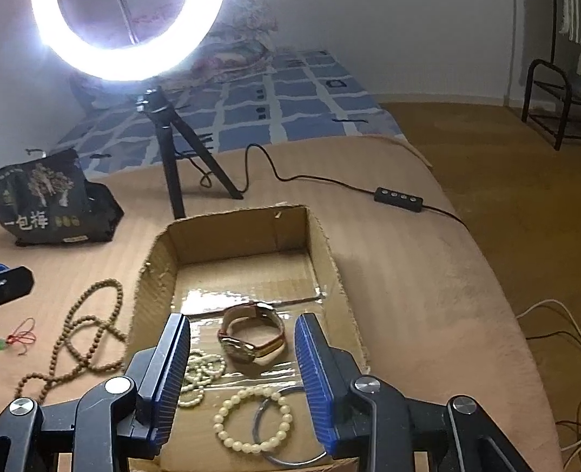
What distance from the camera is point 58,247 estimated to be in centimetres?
43.3

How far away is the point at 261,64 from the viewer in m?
1.045

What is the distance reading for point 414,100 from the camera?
160.9 centimetres

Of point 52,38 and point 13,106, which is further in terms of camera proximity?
point 13,106

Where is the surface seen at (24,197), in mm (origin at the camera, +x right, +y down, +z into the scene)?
(-412, -63, 397)

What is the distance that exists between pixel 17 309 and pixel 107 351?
189mm

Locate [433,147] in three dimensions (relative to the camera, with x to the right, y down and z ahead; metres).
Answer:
(0.599, -0.359, 1.260)

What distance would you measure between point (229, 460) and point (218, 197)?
37.2cm

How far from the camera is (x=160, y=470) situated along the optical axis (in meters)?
0.203

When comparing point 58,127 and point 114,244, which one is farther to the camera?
point 58,127

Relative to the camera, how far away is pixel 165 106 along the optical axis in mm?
368

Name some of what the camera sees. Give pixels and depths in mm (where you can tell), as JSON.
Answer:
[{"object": "black snack bag", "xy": [54, 207], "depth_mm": 403}, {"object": "cream pearl bracelet", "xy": [252, 421]}, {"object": "thin metal bangle", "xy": [290, 425]}, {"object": "watch", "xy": [252, 334]}, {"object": "pale bead strand", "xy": [200, 377]}, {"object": "tan blanket", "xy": [422, 287], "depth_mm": 336}]

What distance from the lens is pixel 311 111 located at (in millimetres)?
755

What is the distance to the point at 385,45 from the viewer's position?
1412mm

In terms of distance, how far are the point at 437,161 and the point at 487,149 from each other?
0.984ft

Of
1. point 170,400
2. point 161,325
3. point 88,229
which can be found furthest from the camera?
point 88,229

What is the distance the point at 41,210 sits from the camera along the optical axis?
408mm

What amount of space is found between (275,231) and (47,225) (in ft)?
1.181
